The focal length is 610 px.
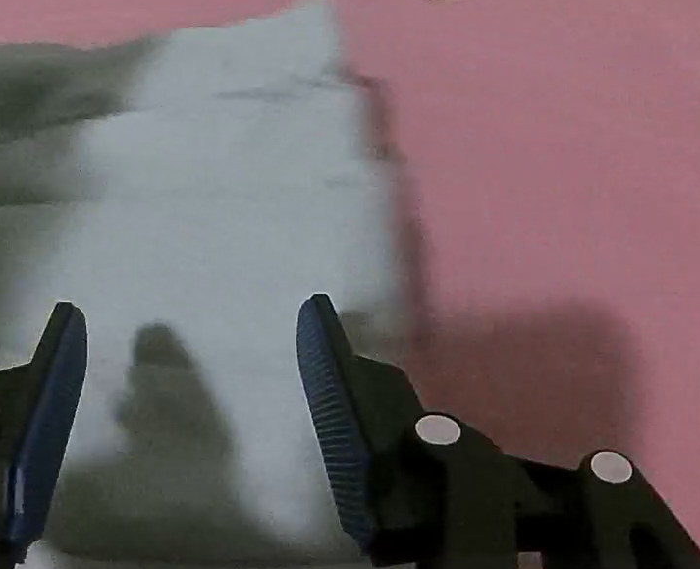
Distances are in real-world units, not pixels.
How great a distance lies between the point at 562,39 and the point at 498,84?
0.256 feet

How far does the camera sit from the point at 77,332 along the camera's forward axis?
0.347 feet

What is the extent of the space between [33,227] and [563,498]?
186 mm

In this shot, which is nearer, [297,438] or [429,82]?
[297,438]

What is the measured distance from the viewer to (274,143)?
23.3cm

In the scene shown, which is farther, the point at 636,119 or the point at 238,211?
the point at 636,119

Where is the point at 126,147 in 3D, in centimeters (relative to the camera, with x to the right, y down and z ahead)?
(-8.5, -5.2, 21.9)

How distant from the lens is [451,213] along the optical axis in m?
0.256

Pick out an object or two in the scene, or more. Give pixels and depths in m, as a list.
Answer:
- pink spotted bedsheet [628,120]: 0.312 m
- pale blue-grey padded jacket [216,199]: 0.215 m

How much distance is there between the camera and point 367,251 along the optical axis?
21.4 cm

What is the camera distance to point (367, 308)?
0.203 metres

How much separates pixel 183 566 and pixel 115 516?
0.077 feet

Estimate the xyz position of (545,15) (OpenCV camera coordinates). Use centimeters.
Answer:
(13.7, -16.7, 36.3)

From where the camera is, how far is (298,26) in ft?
0.897

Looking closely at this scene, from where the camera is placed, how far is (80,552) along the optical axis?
5.86 inches

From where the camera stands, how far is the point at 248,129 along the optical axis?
23.5 cm

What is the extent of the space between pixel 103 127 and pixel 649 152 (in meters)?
0.274

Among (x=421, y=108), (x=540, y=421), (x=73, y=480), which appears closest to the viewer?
(x=73, y=480)
